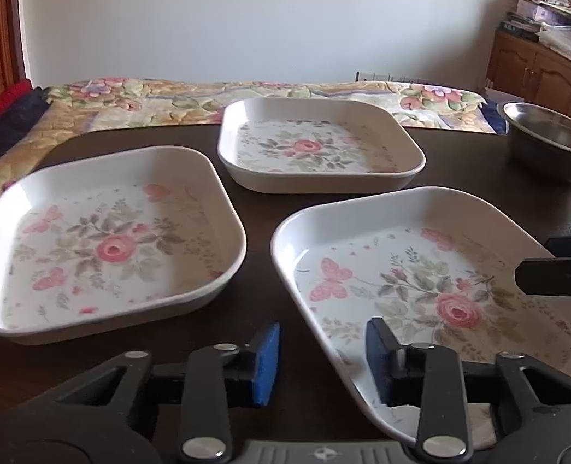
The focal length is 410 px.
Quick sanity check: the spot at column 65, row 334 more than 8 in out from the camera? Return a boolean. false
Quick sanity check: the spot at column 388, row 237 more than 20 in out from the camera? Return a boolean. false
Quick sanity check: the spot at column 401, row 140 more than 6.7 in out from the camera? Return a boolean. true
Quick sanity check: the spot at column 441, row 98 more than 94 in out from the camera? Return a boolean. false
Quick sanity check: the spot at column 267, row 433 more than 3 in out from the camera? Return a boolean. true
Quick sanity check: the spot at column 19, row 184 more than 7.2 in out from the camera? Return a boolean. true
